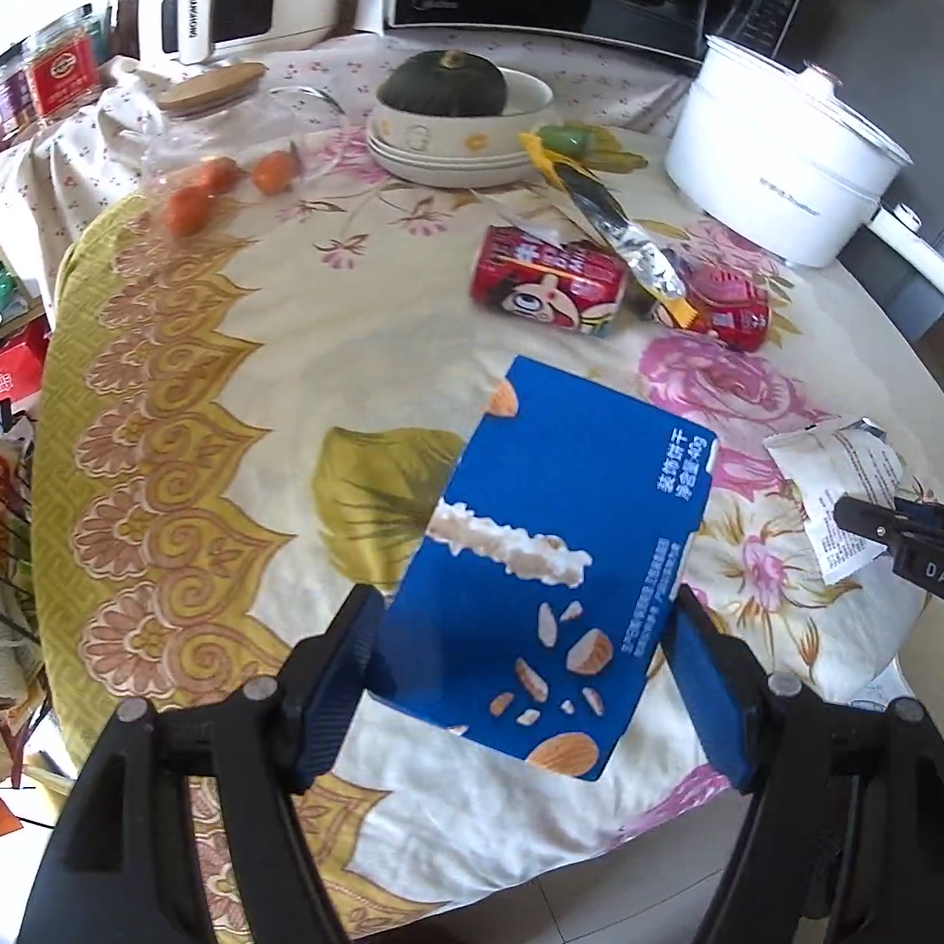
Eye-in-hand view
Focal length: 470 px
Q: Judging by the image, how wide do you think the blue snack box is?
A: 5.6 centimeters.
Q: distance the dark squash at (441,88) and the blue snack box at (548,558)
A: 34.8 centimeters.
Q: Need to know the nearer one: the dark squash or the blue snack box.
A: The blue snack box.
